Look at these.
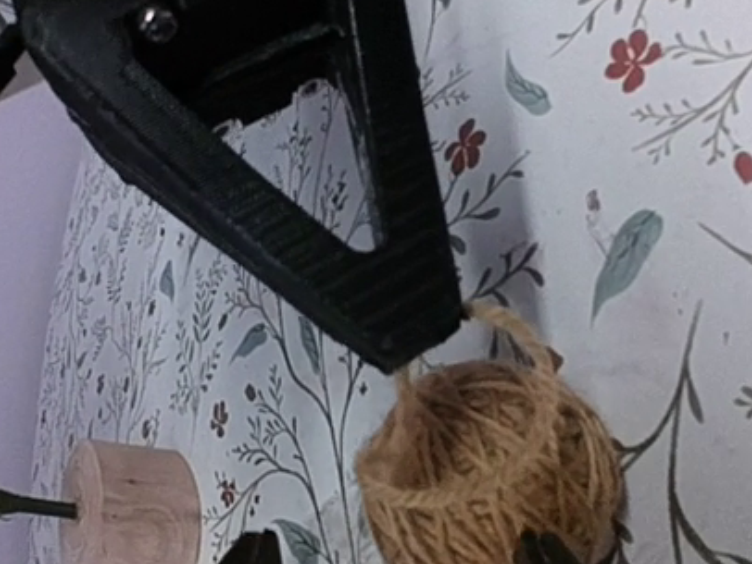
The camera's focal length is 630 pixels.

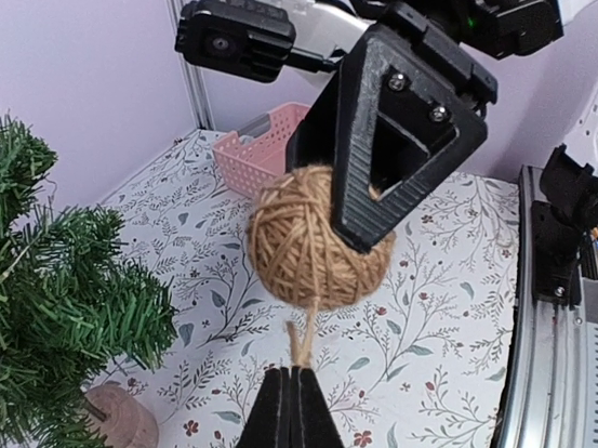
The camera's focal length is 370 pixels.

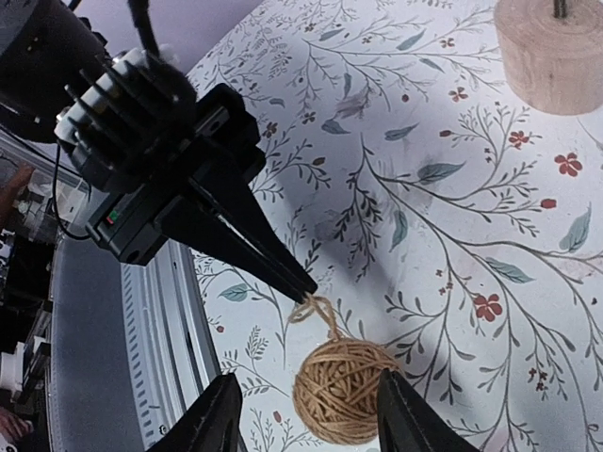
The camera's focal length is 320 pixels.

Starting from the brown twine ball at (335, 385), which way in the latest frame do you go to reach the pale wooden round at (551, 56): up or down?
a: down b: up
b: up
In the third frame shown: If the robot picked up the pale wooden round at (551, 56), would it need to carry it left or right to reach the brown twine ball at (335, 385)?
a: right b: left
b: left
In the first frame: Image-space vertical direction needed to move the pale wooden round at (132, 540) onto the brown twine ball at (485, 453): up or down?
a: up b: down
a: up
